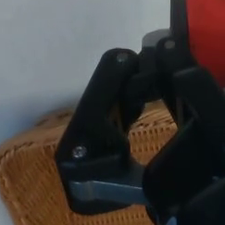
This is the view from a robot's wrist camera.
camera-to-pixel (10, 95) distance (cm) ... 53
pixel (22, 121) depth (cm) ... 55
depth of pixel (36, 142) (cm) ... 48
relative depth pixel (55, 182) wrt pixel (80, 62) (cm) ... 8
